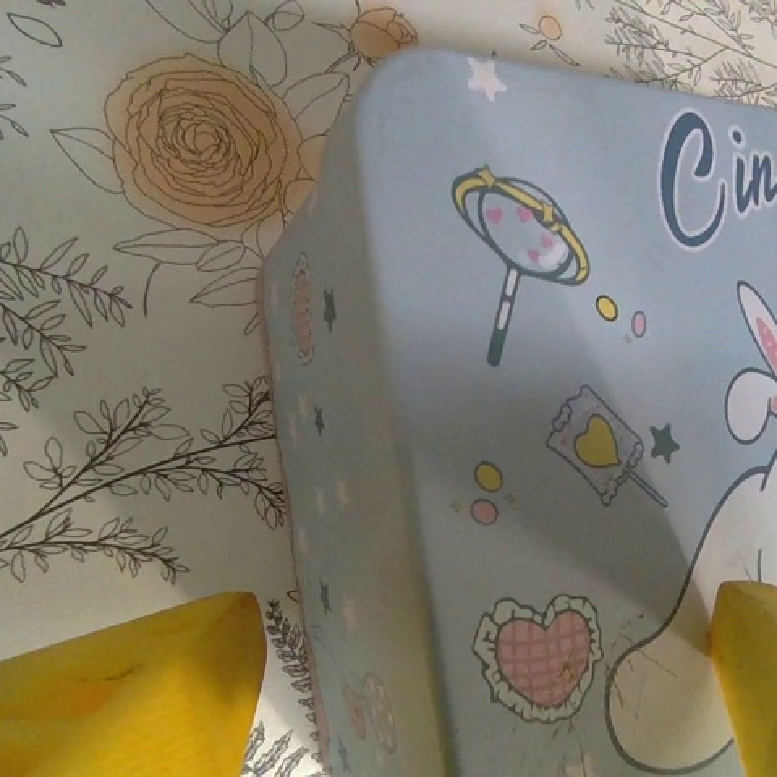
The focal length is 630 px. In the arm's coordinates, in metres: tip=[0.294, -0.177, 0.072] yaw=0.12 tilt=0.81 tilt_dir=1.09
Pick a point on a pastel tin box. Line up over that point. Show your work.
Pastel tin box: pixel (622, 348)
Spot straight below the gripper: (487, 620)
Offset right in the image ≈ 0.013 m
Offset up in the image ≈ 0.039 m
Image right, in the arm's axes = (cos(yaw), sin(yaw)) = (cos(0.12), sin(0.12)) = (0.993, 0.120)
Image up, in the arm's axes = (-sin(yaw), cos(yaw)) = (-0.120, 0.993)
Move = offset right × image right + offset up × image up = 0.013 × (0.993, 0.120) + 0.039 × (-0.120, 0.993) = (0.008, 0.040) m
New position = tip + move = (0.294, -0.177) + (0.008, 0.040) = (0.302, -0.137) m
Distance to move = √(0.008² + 0.040²) = 0.041 m
Lined up before moving (within 0.02 m)? 0.041 ≥ 0.02, so no
